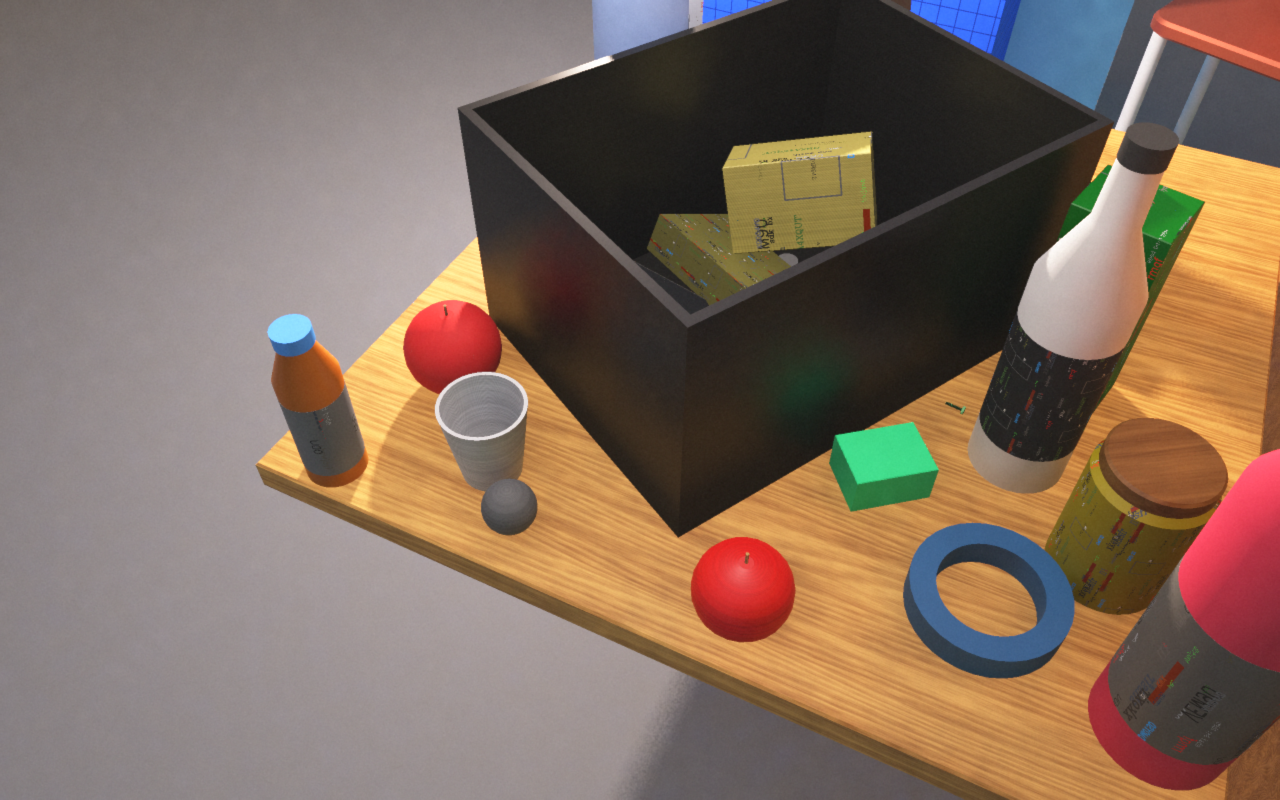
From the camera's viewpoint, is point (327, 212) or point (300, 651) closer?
point (300, 651)

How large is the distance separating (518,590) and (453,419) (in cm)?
14.3

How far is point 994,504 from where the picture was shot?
0.787m

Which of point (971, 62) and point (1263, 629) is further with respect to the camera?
point (971, 62)

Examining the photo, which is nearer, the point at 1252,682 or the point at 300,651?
the point at 1252,682

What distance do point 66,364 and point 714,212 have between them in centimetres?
142.7

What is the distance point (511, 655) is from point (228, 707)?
0.397 m

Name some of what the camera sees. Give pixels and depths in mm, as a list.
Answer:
- jar (1136, 513): 642 mm

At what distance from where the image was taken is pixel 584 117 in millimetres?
840

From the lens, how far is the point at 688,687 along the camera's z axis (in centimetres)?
142.1

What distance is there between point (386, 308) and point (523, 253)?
4.093 feet

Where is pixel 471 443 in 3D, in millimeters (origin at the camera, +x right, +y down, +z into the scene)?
(-124, 32, 738)

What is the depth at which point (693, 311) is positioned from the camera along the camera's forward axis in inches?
34.55

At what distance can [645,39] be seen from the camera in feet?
2.914

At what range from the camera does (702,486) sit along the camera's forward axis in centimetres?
73.8

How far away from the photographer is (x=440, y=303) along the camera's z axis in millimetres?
840

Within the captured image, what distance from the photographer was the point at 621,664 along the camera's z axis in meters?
1.446

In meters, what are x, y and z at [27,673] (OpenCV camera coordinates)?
(-0.879, 0.393, 1.439)
